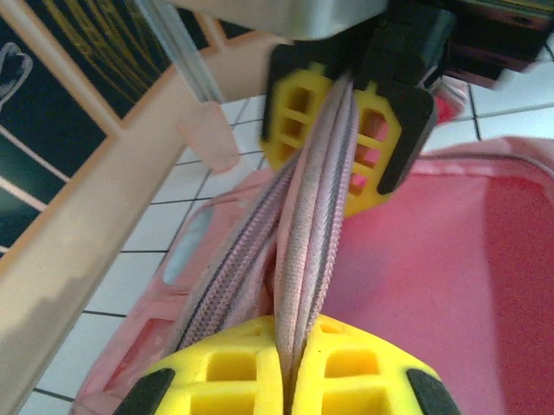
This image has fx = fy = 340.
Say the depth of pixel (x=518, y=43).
10.6 cm
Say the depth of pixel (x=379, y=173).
12.2 cm
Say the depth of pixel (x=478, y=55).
11.8 cm
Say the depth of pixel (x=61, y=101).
50.7 cm
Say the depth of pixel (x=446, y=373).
20.3 cm
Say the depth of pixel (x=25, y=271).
44.3 cm
